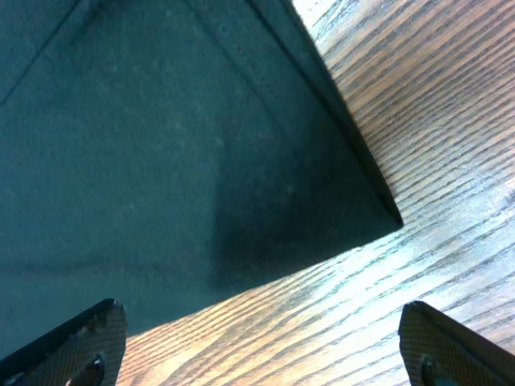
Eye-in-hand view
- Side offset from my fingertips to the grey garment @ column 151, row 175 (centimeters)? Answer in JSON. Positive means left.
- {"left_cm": 5.0}
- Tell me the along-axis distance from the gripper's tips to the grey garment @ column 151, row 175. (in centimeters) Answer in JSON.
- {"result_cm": 7.4}
